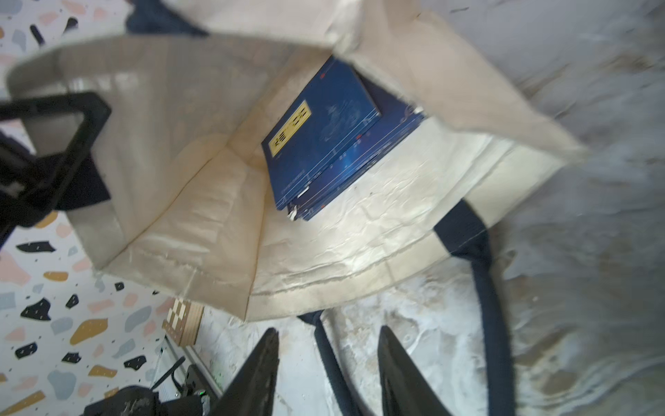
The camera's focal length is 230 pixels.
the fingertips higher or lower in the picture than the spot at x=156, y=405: Higher
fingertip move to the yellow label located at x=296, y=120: Left by 4.7 cm, up by 4.4 cm and forward by 27.8 cm
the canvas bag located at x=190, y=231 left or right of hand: Left
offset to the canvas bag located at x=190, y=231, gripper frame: Left by 15.3 cm, down by 4.9 cm and forward by 15.4 cm
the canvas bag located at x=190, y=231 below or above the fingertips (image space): Above
